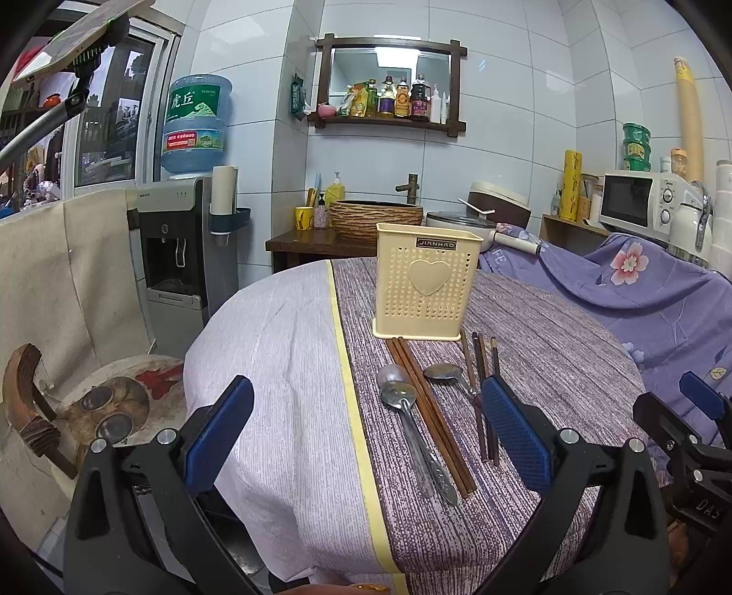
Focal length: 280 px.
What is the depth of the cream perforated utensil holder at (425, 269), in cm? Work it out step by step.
Actual size ≈ 13.1 cm
Edge pixels: (377, 280), (472, 284)
Size in the image = √((472 − 377)² + (284 − 280)²) = 95 px
Depth = focal length × actual size ÷ size in the image = 280 × 13.1 ÷ 95 = 38.6 cm
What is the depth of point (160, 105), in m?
0.73
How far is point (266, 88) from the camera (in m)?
0.83
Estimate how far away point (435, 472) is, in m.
0.19
